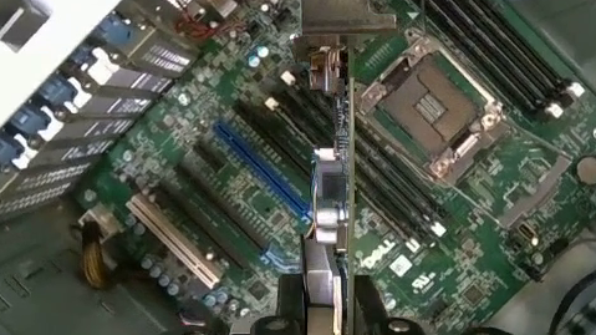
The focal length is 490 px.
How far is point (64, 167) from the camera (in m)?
0.307
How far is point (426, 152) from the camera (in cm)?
34.7
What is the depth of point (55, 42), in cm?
20.3
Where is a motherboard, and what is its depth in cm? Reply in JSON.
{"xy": [487, 158], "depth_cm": 34.9}
